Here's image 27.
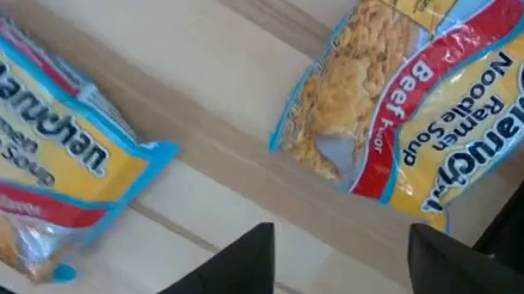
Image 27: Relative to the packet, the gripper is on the right.
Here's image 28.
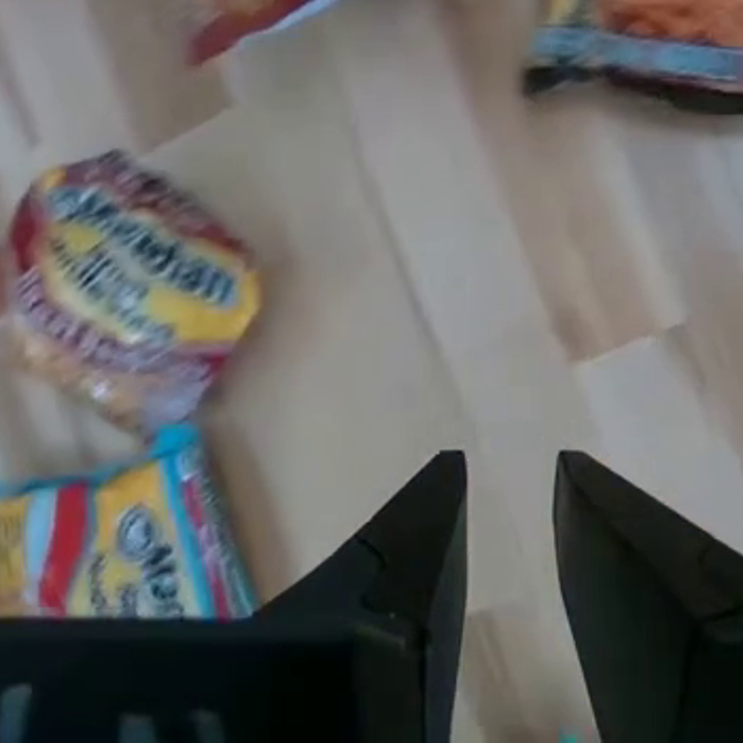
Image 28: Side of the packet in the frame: left.
